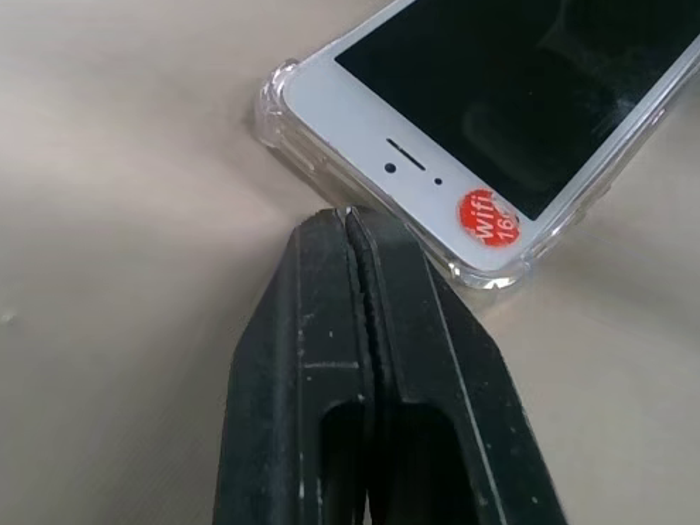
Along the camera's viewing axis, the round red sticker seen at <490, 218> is 10.1 centimetres out.
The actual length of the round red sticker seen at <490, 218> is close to 1.2 centimetres.
